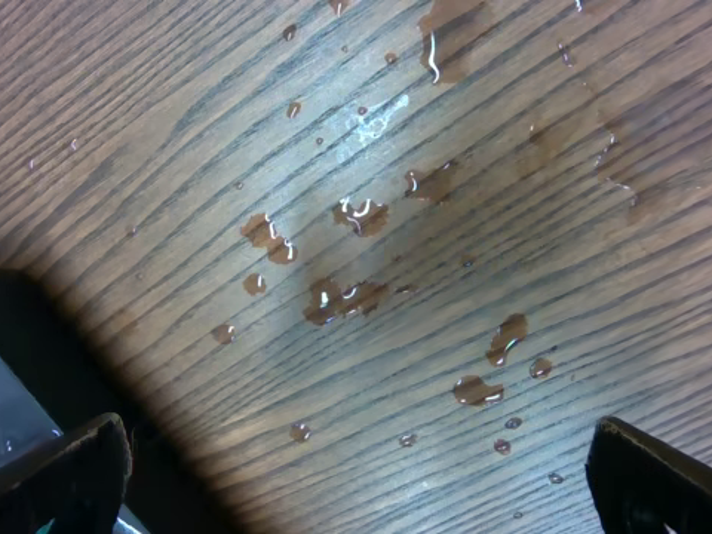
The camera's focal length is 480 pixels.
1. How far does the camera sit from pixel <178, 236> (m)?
0.195 m
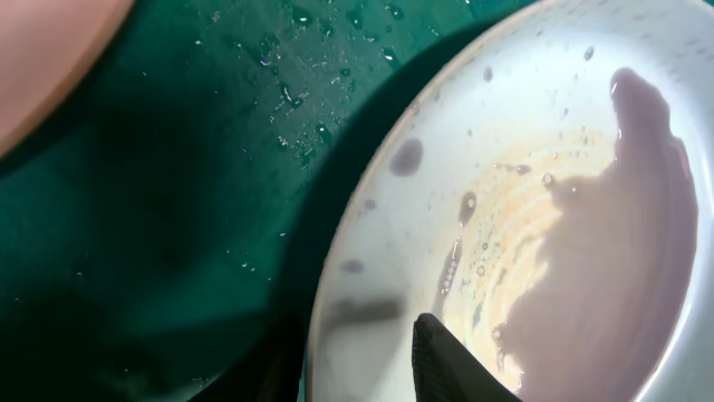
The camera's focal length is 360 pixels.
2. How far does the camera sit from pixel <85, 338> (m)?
0.081 m
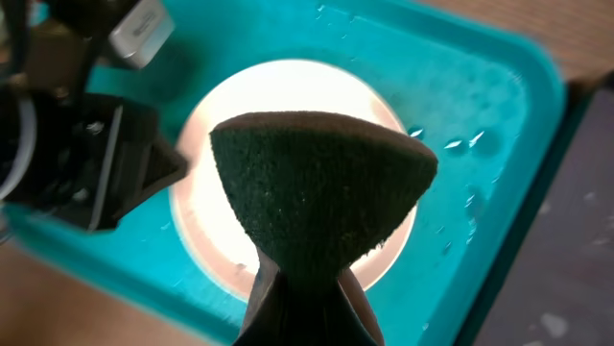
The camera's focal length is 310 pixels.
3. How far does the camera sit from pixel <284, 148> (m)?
0.073 m
